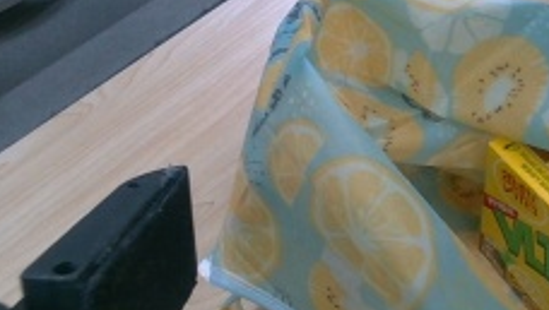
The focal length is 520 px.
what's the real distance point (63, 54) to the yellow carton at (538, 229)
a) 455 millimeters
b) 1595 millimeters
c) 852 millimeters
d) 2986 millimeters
b)
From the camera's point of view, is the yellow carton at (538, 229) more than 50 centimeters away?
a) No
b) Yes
a)
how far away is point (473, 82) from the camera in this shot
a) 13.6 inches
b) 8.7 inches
b)
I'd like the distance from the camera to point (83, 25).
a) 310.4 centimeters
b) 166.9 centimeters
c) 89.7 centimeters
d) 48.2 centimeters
b)
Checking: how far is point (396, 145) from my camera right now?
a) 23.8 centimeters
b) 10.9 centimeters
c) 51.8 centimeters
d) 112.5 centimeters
a)
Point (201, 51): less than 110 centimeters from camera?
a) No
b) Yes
b)
